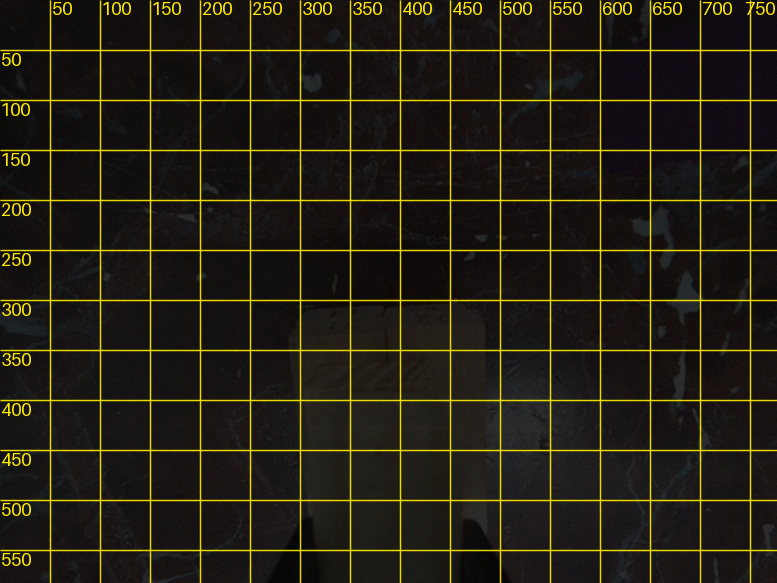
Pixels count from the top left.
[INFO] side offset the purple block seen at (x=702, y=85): 74 millimeters to the right
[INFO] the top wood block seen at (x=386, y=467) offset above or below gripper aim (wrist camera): 28 millimeters up
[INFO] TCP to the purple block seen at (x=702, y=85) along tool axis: 50 millimeters
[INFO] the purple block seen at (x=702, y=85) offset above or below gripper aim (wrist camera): 87 millimeters up
